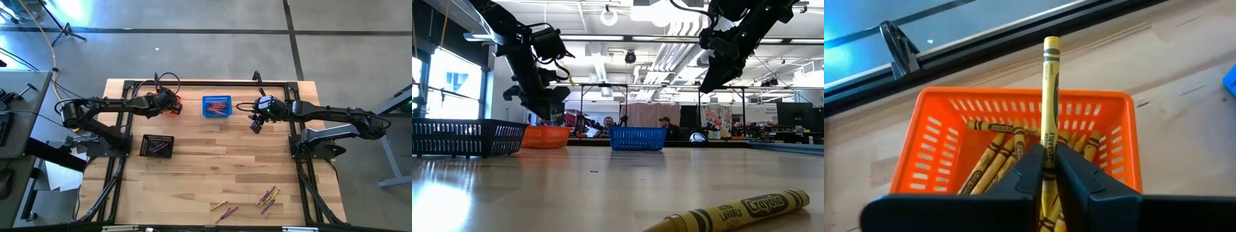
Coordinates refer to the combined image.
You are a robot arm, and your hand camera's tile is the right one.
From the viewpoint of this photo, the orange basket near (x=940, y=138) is 0.166 m away.
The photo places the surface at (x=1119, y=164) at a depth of 0.139 m.
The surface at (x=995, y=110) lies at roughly 0.166 m from the camera.
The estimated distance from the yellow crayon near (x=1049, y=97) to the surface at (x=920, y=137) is 0.102 m.
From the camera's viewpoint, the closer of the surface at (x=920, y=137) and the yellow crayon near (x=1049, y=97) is the yellow crayon near (x=1049, y=97).
